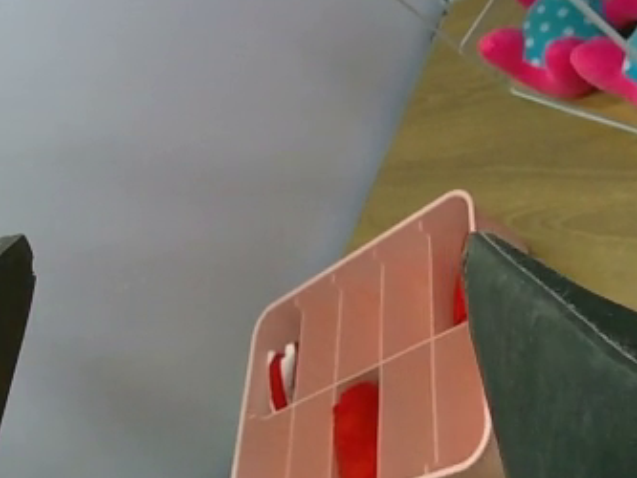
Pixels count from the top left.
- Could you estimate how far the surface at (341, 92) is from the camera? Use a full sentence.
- The camera sees the surface at (341, 92) at a depth of 95 cm.
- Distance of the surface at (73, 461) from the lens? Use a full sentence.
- The surface at (73, 461) appears at a camera distance of 81 cm.
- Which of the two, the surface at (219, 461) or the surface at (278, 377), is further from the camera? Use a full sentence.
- Comparing the surface at (219, 461) with the surface at (278, 377), the object at greater depth is the surface at (219, 461).
